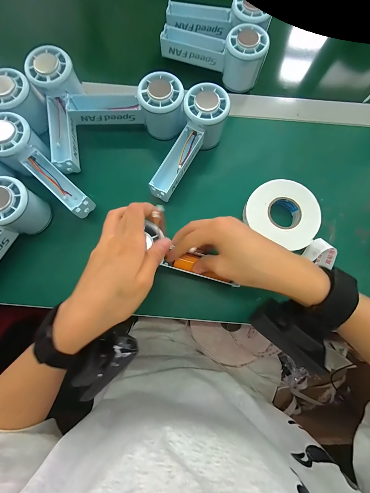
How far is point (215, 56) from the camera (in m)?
0.31
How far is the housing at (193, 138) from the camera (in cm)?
29.9
